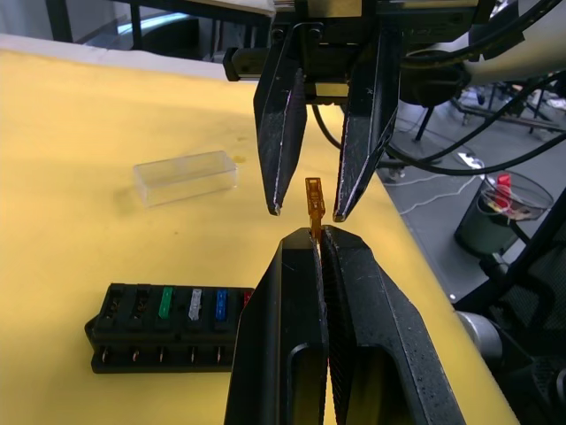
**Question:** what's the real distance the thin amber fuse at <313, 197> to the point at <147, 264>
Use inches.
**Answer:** 7.8

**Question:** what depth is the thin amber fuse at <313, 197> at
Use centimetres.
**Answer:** 10.1

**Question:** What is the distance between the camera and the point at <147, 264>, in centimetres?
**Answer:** 25.9

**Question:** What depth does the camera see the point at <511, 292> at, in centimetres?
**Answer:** 47.2

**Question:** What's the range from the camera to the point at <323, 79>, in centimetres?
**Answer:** 14.6

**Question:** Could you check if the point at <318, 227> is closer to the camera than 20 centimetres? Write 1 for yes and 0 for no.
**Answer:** 1

